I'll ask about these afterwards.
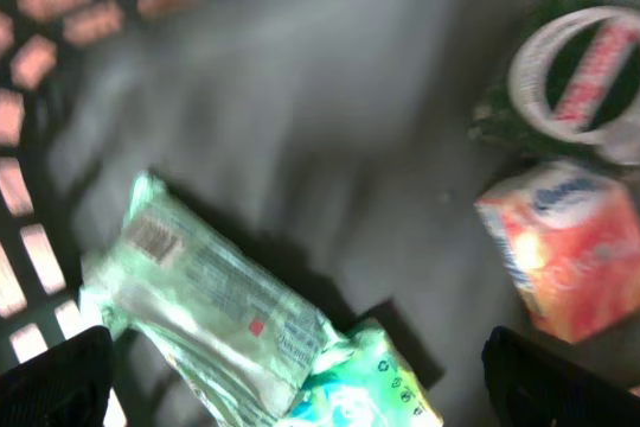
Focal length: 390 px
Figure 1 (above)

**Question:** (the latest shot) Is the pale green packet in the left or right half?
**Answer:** left

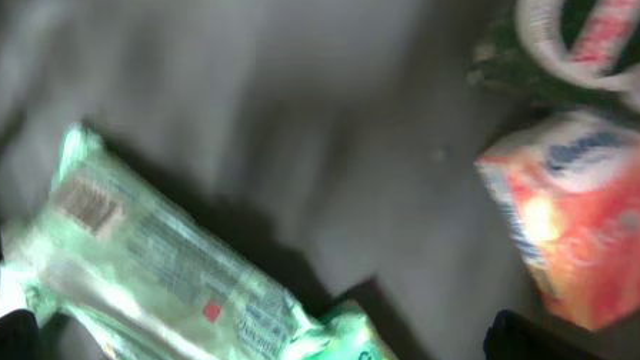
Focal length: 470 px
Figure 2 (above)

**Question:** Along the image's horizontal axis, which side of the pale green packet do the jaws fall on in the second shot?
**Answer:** right

